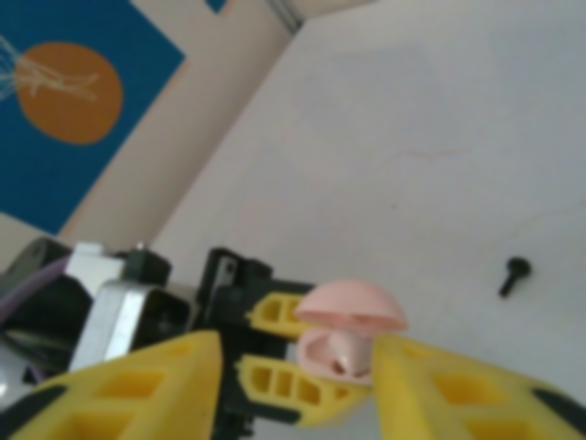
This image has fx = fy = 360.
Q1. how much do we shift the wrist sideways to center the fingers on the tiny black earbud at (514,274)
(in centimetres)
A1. 16.4 centimetres to the right

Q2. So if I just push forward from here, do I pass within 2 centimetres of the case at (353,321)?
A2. no

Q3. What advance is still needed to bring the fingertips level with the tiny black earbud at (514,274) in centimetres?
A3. 15.3 centimetres

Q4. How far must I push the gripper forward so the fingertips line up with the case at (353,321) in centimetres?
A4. 4.7 centimetres

